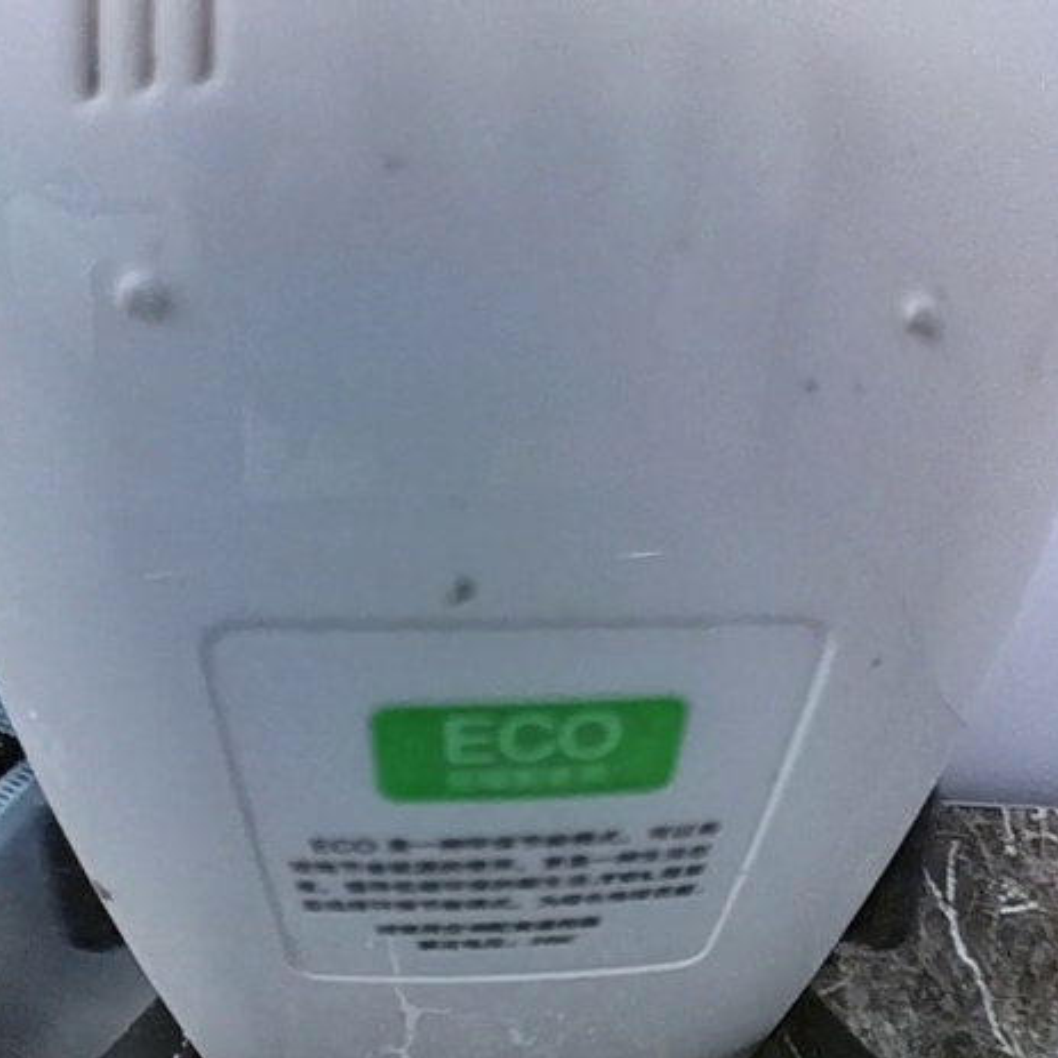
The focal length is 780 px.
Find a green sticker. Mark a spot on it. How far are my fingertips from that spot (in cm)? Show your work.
Where the fingertips would meet: pixel (481, 946), depth ~ 9.4 cm
Green sticker: pixel (563, 748), depth ~ 5.6 cm
Ahead = object depth - fingertip depth = 5.6 - 9.4 = -3.8 cm
Right of the fingertips ~ 0.6 cm
Down from the fingertips ~ -3.7 cm
Total distance = sqrt(ahead**2 + right**2 + down**2) = sqrt((-3.8)**2 + 0.6**2 + (-3.7)**2) = 5.3 cm
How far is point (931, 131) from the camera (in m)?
0.04
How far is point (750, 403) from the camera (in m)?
0.04
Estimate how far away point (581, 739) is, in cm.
5.6
